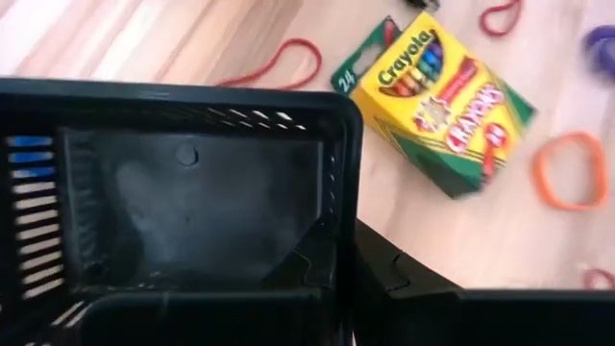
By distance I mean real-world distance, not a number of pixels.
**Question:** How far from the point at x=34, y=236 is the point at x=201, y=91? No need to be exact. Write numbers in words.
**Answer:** twelve centimetres

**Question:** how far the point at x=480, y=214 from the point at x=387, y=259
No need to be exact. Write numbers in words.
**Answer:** seventeen centimetres

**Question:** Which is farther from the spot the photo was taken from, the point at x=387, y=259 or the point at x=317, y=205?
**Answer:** the point at x=317, y=205

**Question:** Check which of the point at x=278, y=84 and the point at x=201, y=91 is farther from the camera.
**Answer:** the point at x=278, y=84

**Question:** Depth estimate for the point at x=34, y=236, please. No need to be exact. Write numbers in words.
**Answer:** thirteen centimetres

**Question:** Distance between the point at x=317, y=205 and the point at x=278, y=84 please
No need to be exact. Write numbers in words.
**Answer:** nine centimetres

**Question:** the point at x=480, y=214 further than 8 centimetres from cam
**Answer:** yes

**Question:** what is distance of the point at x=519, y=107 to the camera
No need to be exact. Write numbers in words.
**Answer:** nineteen centimetres

